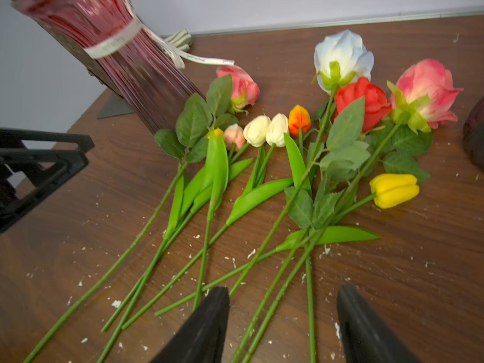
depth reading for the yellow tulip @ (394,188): 0.21m.
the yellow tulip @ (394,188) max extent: 0.04m.
